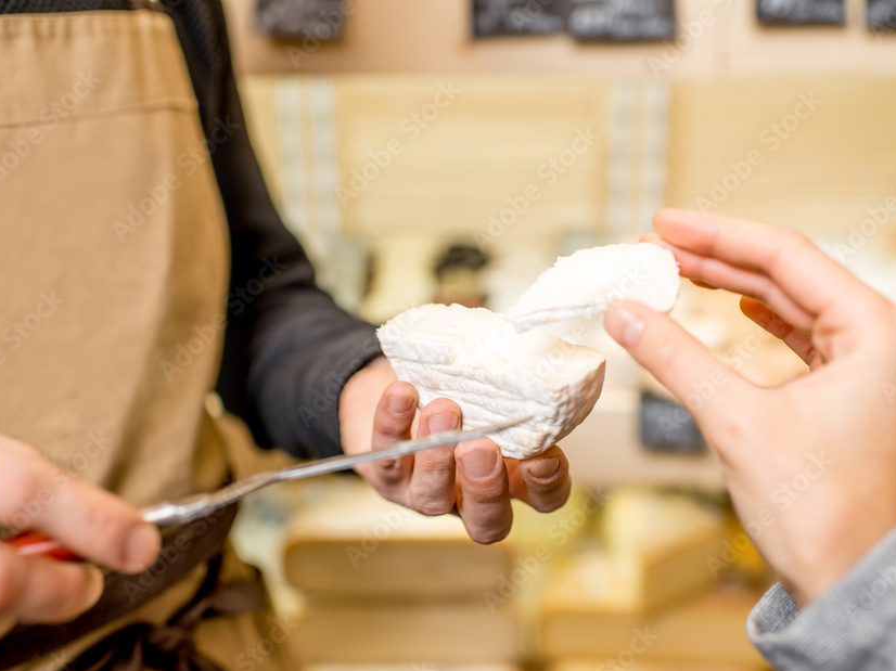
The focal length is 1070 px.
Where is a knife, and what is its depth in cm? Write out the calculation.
Location: (256, 482)
Opposite edges: (17, 552), (525, 417)
Size in the image = √((525 - 17)² + (552 - 417)²) = 526 px
True size ≈ 19.3 cm
Distance = focal length · true size / size in the image = 1070 · 19.3 / 526 = 39.3 cm
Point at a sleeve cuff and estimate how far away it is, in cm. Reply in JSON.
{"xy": [862, 601], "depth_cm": 35.5}
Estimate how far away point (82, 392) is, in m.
0.479
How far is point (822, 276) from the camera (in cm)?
37.6
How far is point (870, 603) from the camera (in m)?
0.355
